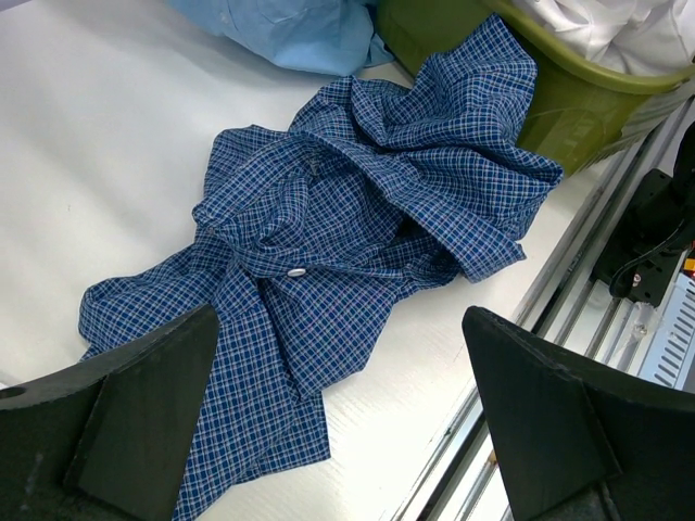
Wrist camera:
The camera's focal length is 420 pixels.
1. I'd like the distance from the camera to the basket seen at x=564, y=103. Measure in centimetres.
37.1cm.
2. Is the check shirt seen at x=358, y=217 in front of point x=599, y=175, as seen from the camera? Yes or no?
Yes.
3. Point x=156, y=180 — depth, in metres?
0.432m.
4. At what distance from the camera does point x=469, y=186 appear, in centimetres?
33.1cm.
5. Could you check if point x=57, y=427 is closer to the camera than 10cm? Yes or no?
Yes.
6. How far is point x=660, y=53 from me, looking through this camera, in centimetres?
38.3cm.
